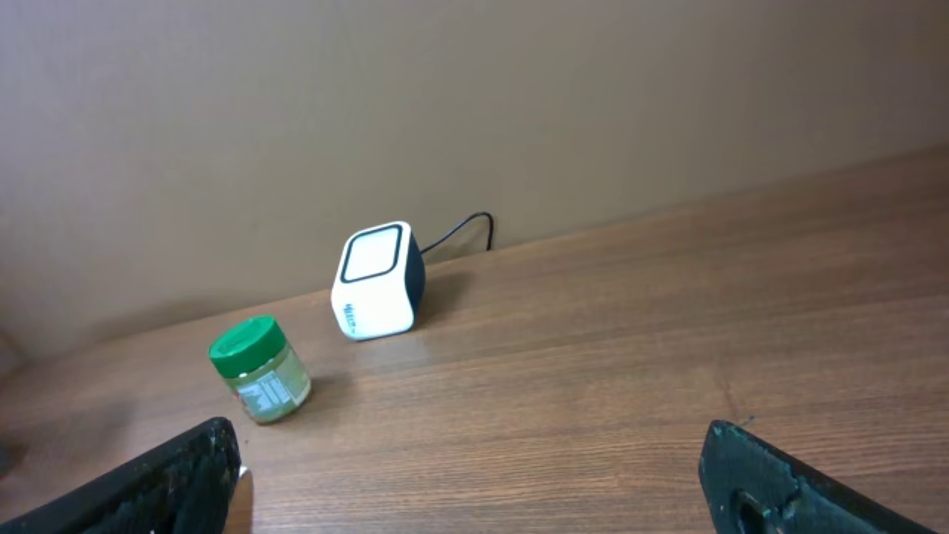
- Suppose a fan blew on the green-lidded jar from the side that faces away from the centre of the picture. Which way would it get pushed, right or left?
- right
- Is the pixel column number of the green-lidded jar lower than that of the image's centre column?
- yes
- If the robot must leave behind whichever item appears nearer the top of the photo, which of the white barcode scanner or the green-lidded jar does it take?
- the green-lidded jar
